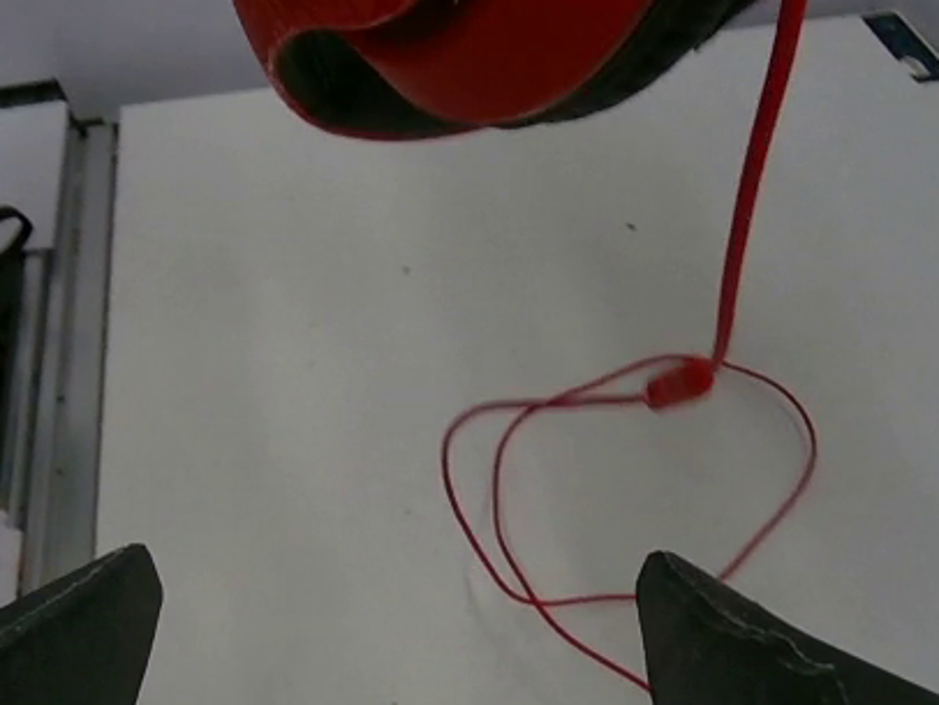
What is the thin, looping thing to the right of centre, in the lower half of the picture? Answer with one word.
Cord

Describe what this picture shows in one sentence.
A thin red cord lies loosely looped on a white surface beneath a curved red and black object, with two dark gripper fingers at the bottom edge.

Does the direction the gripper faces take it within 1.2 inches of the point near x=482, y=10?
no

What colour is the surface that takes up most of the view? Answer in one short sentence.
The surface is white or light grey.

